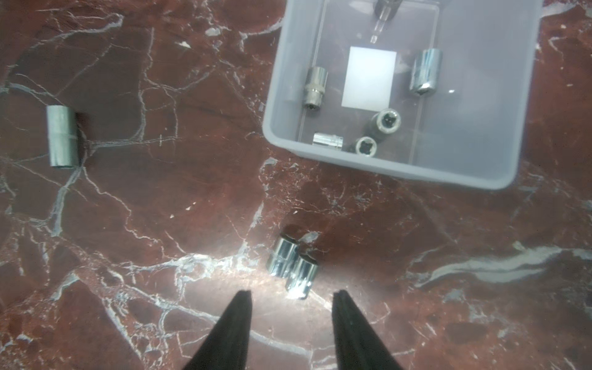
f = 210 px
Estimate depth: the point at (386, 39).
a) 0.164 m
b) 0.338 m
a
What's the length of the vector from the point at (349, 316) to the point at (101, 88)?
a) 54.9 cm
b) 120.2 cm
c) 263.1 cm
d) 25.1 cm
d
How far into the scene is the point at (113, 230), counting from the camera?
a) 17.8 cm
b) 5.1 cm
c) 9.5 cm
a
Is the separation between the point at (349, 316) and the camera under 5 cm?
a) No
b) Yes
a
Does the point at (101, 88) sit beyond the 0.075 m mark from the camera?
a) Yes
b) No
a
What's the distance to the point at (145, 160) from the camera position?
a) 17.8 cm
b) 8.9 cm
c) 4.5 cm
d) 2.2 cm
a
